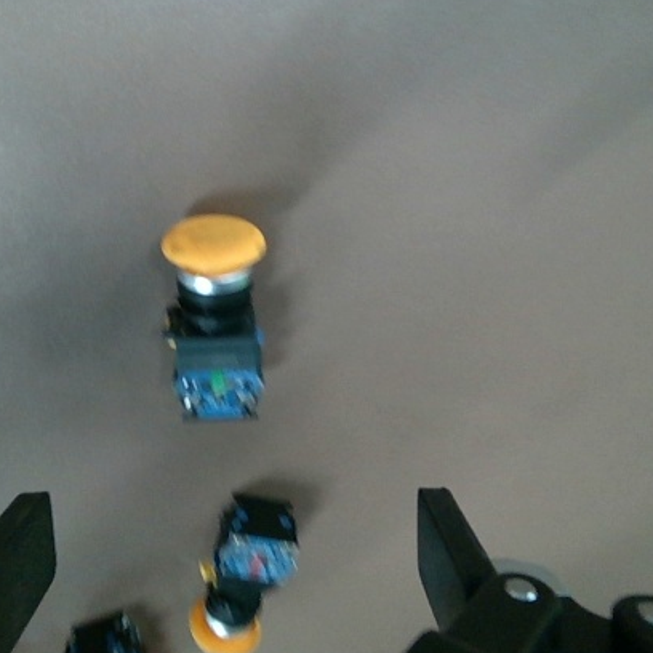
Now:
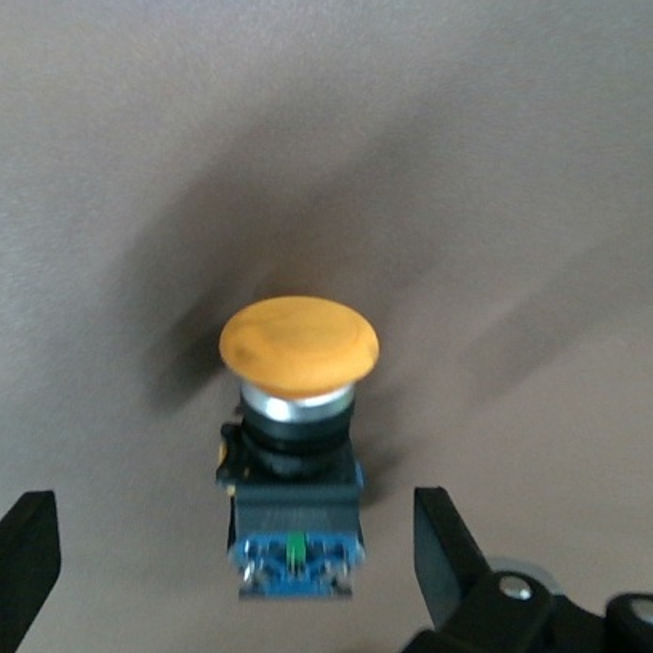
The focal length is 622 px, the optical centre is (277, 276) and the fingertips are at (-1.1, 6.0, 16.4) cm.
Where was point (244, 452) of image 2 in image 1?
[181, 319]
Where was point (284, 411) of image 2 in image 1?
[206, 287]
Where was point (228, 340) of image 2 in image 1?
[167, 243]
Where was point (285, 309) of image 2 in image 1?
[203, 222]
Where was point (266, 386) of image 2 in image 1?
[193, 271]
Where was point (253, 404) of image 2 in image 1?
[186, 284]
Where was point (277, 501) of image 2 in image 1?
[203, 350]
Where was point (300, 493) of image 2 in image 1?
[218, 344]
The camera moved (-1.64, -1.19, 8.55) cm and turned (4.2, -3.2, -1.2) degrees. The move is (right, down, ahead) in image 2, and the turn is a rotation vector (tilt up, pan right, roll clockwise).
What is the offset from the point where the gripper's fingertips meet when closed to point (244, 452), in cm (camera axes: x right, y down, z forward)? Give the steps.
Match in image 1: (181, 319)
Lens distortion: small
Corrected for the turn = (181, 319) rotated by (-4.2, 3.2, 1.2) degrees = (214, 363)
Shift in y = 363 − 452 = -89 px
Pixels from centre = 363 − 276 = 87 px
Depth = (focal length × move down − pixels from centre × move ahead) / shift = (622 × (-1.19) − 87 × 8.55) / (-89) = (-740.18 − 743.85) / (-89) = -1484.03 / (-89) = 16.7 cm
Right of the camera = (x − centre x) × depth / focal length = (244 − 277) × 16.7 / 622 = -0.9 cm
Down from the camera = (y − centre y) × depth / focal length = (452 − 276) × 16.7 / 622 = 4.7 cm
From the fingertips = (right, down, depth) − fingertips = (-0.9, 4.7, 16.7) − (-1.1, 6.0, 16.4) = (0.2, -1.3, 0.3) cm
Between the fingers? maybe
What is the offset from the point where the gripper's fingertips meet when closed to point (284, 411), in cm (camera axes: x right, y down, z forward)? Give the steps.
Match in image 1: (206, 287)
Lens distortion: small
Corrected for the turn = (206, 287) rotated by (-4.2, 3.2, 1.2) degrees = (240, 331)
Shift in y = 331 − 411 = -80 px
Pixels from centre = 331 − 276 = 55 px
Depth = (focal length × move down − pixels from centre × move ahead) / shift = (622 × (-1.19) − 55 × 8.55) / (-80) = (-740.18 − 470.25) / (-80) = -1210.43 / (-80) = 15.1 cm
Right of the camera = (x − centre x) × depth / focal length = (284 − 277) × 15.1 / 622 = 0.2 cm
Down from the camera = (y − centre y) × depth / focal length = (411 − 276) × 15.1 / 622 = 3.3 cm
From the fingertips = (right, down, depth) − fingertips = (0.2, 3.3, 15.1) − (-1.1, 6.0, 16.4) = (1.3, -2.7, -1.3) cm
Between the fingers? no
